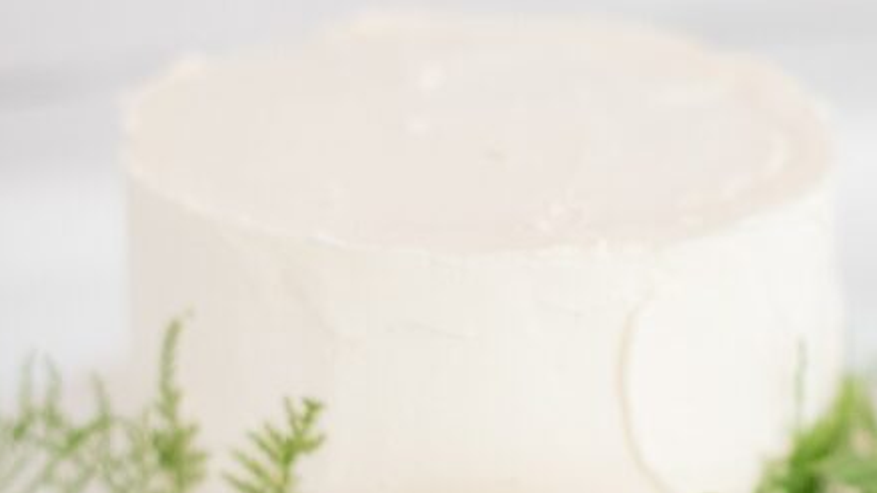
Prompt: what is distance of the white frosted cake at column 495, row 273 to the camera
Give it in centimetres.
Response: 70.1 centimetres

